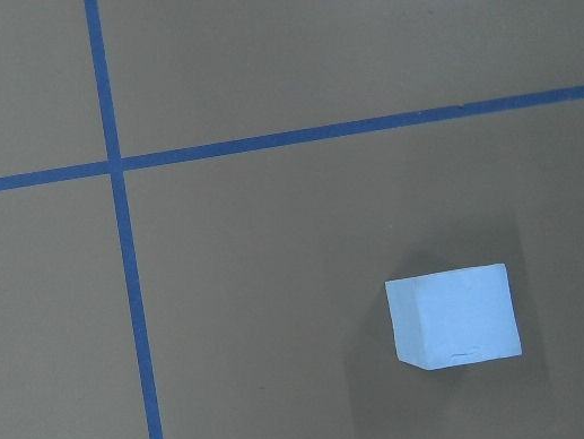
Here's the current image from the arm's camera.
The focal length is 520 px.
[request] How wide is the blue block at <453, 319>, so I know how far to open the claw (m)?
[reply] Roughly 0.079 meters
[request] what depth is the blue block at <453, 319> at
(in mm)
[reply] Roughly 331 millimeters
